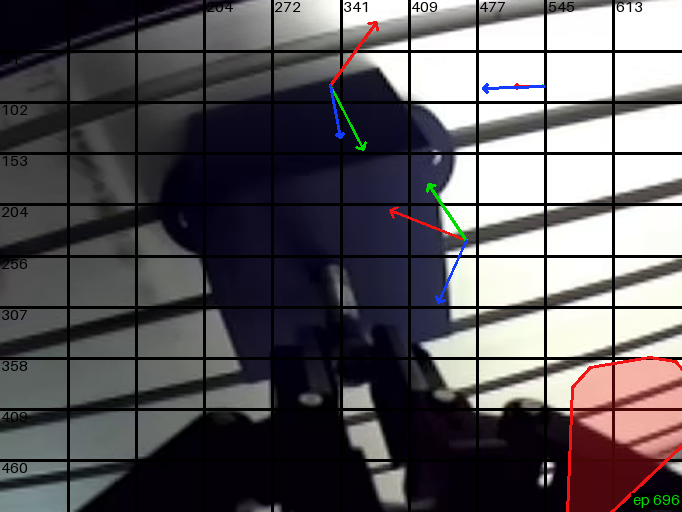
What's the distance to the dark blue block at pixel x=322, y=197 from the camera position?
193 mm
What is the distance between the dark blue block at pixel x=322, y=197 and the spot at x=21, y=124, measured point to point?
131 mm
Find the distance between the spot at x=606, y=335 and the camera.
350 mm
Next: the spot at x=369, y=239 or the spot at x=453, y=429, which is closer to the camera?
The spot at x=453, y=429
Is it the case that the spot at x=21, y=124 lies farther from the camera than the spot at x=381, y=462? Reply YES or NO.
NO
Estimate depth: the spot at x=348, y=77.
243 mm
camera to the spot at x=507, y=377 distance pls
353 mm
